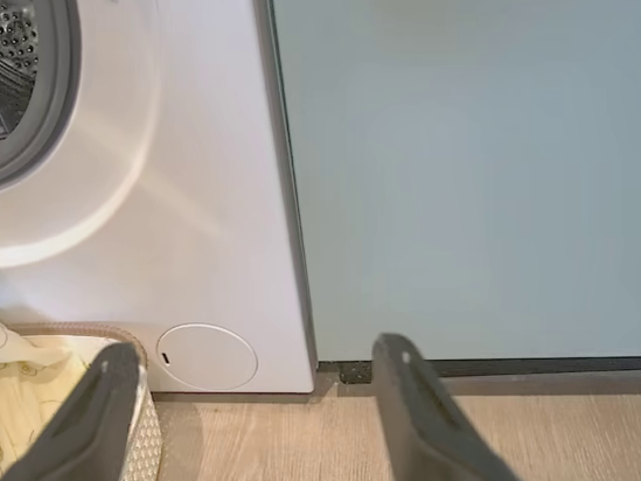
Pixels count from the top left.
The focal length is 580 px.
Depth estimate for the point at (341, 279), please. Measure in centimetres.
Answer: The point at (341, 279) sits 53.8 cm from the camera.
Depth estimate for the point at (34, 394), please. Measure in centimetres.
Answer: The point at (34, 394) sits 56.2 cm from the camera.
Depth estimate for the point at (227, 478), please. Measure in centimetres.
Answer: The point at (227, 478) sits 59.8 cm from the camera.
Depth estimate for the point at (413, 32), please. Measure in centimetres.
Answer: The point at (413, 32) sits 39.9 cm from the camera.
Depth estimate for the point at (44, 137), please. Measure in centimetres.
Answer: The point at (44, 137) sits 47.6 cm from the camera.
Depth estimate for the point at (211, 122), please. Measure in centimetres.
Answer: The point at (211, 122) sits 44.6 cm from the camera.
